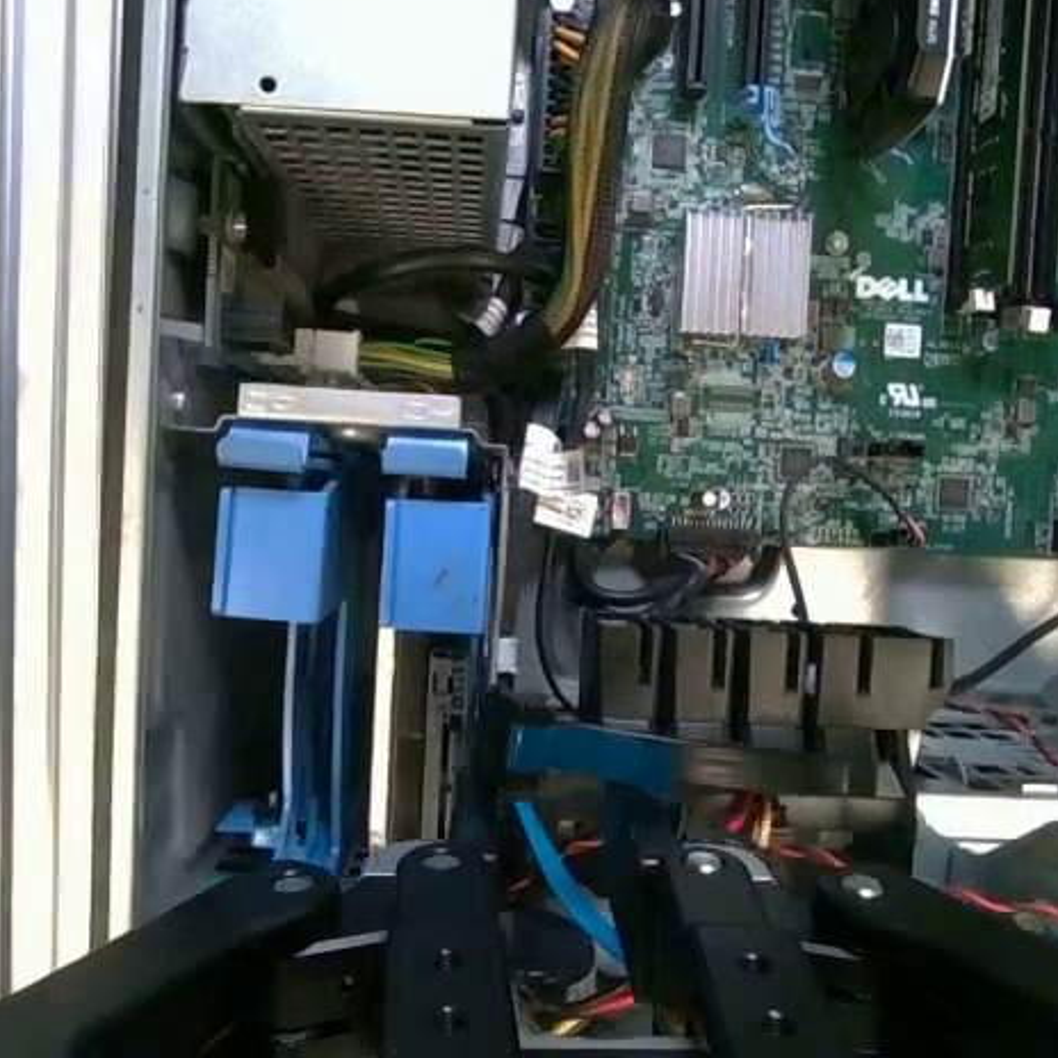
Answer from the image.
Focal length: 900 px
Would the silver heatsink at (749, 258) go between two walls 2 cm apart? No
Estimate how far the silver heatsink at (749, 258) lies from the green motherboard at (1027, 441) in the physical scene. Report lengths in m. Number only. 0.122
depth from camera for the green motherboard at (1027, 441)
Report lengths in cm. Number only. 32.2
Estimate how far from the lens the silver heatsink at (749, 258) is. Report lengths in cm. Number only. 31.0
